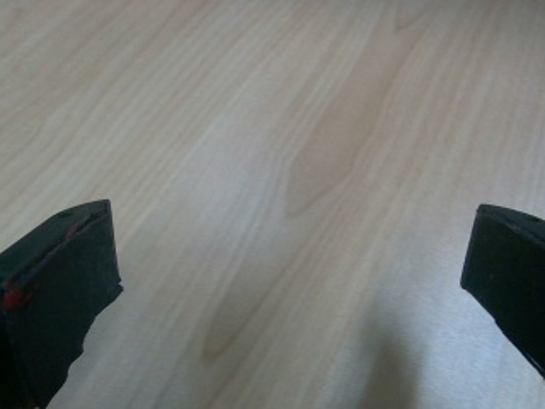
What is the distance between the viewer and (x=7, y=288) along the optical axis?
5.4cm

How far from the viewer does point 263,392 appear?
0.113 m

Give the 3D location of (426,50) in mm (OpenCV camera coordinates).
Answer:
(78, -79, 191)

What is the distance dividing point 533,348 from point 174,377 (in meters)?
0.096

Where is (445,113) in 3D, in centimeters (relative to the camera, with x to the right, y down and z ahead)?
(7.7, -4.1, 16.9)

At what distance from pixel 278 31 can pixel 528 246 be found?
17.3cm

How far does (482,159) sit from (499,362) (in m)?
0.079

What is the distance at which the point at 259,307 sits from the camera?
12.6cm

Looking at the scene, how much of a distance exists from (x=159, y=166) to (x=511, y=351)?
0.145 metres

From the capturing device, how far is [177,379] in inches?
4.54

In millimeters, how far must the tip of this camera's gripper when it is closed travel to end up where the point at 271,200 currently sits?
36

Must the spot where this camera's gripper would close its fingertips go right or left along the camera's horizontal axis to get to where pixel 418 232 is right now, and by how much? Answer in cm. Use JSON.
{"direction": "right", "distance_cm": 4.9}

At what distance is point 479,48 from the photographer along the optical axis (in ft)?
0.623

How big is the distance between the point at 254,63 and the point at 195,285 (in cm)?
12.0

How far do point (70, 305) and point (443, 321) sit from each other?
11.0 centimetres

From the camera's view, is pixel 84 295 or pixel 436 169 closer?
pixel 84 295

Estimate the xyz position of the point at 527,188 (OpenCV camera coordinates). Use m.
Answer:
(0.099, -0.006, 0.147)

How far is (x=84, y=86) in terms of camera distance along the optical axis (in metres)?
0.189

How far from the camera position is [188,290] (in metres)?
0.130

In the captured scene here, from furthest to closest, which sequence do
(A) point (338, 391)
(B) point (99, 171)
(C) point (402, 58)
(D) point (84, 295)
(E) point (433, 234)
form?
(C) point (402, 58), (B) point (99, 171), (E) point (433, 234), (A) point (338, 391), (D) point (84, 295)

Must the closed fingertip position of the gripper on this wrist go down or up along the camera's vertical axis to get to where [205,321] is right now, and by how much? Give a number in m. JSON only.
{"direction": "down", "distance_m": 0.032}

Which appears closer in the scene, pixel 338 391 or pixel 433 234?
pixel 338 391

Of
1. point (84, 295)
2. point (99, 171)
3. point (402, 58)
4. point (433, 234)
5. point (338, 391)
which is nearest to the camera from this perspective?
point (84, 295)

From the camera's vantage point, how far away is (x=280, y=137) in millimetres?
165

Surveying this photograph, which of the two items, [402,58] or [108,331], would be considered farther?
[402,58]

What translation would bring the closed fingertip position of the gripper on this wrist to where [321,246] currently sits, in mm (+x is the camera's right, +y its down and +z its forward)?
(13, 8, 24)

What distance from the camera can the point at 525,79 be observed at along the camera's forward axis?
177 millimetres
